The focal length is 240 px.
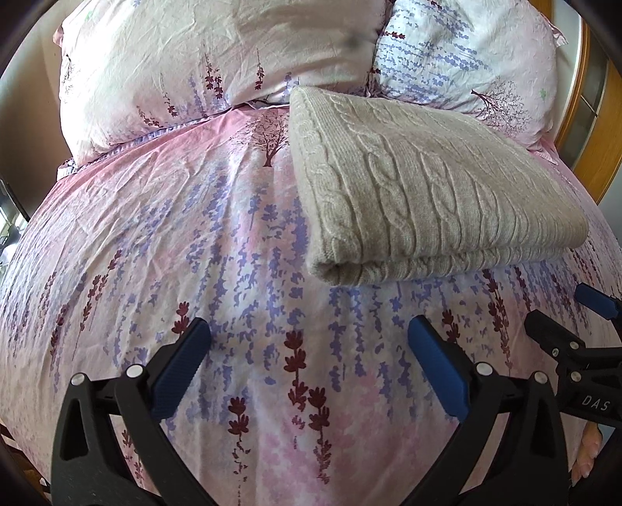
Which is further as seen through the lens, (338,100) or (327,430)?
(338,100)

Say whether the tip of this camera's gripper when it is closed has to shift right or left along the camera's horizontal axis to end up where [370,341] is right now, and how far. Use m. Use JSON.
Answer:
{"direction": "right", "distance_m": 0.028}

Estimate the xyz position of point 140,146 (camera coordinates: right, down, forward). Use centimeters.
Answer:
(-22.9, -14.4, 23.8)

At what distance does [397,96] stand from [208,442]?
0.407 metres

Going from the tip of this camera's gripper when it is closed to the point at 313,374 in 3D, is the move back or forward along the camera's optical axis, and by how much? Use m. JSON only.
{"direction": "back", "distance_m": 0.038}

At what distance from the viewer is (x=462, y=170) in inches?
4.00

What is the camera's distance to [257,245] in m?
0.136

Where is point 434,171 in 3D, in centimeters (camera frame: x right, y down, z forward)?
(6.1, -4.0, 10.1)

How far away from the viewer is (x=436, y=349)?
0.258ft

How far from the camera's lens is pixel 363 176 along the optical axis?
0.102 m

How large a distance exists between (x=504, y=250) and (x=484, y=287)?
2.8 centimetres

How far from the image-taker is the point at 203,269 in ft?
0.434

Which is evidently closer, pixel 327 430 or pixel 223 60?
pixel 327 430

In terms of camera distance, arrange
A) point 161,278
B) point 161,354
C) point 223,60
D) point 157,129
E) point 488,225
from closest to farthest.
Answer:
point 161,354, point 488,225, point 161,278, point 223,60, point 157,129

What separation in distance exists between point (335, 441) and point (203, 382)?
2.58 inches

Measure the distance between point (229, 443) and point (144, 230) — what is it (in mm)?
158

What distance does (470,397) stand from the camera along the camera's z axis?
5.2 centimetres

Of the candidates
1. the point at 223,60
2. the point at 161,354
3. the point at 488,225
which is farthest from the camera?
the point at 223,60

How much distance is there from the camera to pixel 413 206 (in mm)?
99

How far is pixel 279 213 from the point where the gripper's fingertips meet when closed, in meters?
0.067

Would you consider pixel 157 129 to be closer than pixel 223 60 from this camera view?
No

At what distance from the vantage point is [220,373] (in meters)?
0.097

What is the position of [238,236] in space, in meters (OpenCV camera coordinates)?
(-0.044, -0.011, 0.143)

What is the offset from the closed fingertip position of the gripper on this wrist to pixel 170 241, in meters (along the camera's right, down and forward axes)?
(-0.096, -0.043, 0.015)

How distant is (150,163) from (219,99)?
0.114 m

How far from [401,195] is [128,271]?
0.573 ft

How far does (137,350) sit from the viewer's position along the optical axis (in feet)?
0.330
